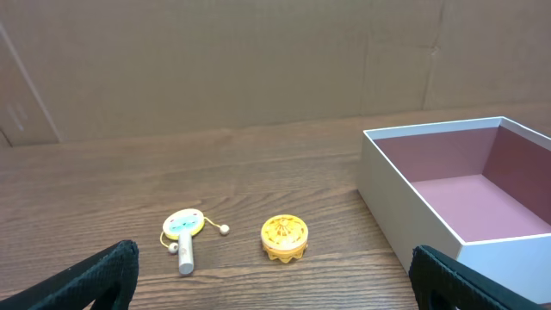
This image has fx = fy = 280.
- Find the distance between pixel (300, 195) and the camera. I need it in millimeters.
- 394 mm
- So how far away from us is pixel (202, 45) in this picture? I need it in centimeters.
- 53.2 cm
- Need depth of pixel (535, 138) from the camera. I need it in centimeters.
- 32.0 cm
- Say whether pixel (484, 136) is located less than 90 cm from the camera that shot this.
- yes
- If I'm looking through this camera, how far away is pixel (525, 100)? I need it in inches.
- 25.2 in
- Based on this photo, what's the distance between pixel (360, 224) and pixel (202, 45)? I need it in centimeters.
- 42.7 cm
